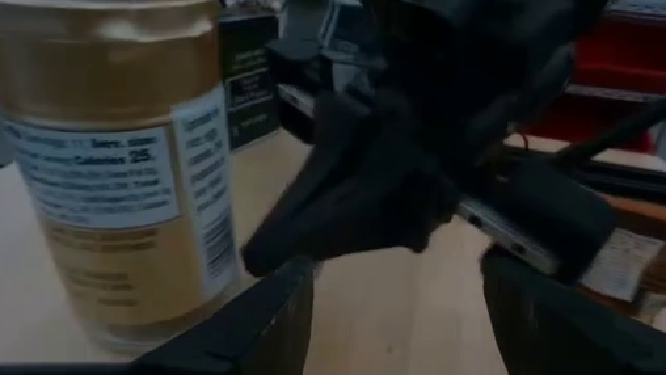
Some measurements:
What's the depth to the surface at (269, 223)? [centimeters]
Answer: about 16.5 centimeters
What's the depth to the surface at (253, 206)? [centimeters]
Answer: about 23.5 centimeters
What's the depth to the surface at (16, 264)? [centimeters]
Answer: about 18.5 centimeters
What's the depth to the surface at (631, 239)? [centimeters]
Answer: about 29.7 centimeters
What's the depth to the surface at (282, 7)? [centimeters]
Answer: about 32.4 centimeters
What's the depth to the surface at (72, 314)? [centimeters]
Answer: about 15.9 centimeters
